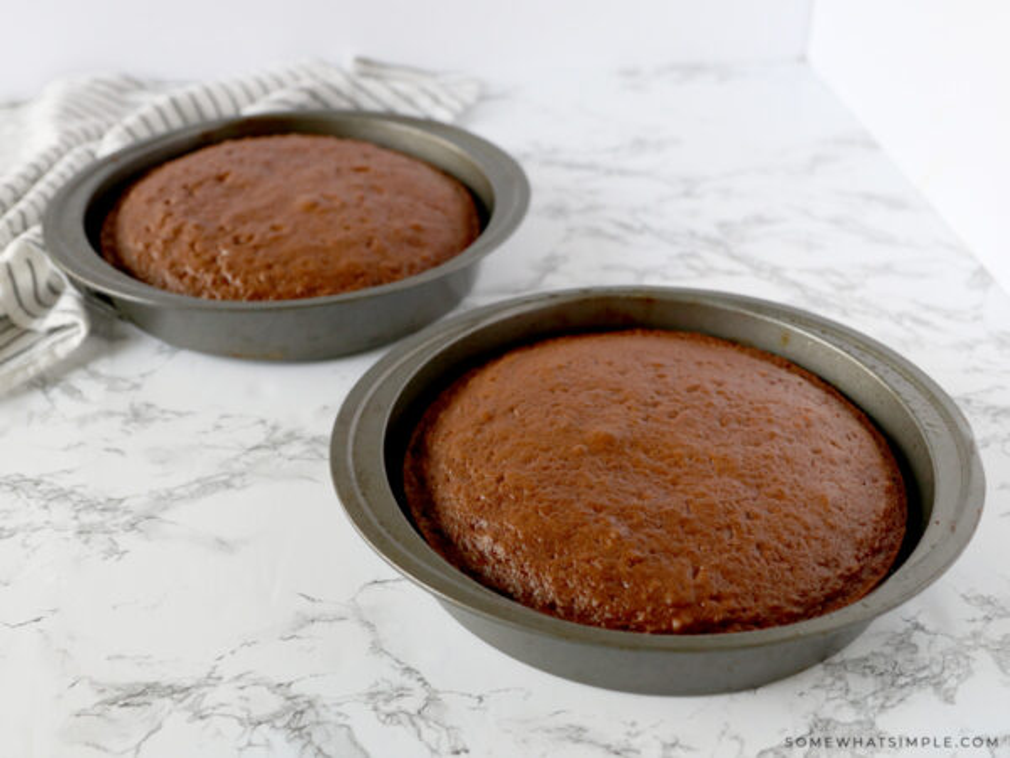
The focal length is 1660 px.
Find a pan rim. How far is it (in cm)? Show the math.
Location: (502, 610)
Edges: (330, 464), (982, 494)
Apparent span = sqrt((982 - 330)^2 + (494 - 464)^2) = 653 px
Physical span ≈ 25.0 cm
Distance = focal length * physical span / apparent span = 1660 * 25.0 / 653 = 63.6 cm
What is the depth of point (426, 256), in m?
0.85
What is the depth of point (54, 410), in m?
0.81
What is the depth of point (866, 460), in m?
0.68
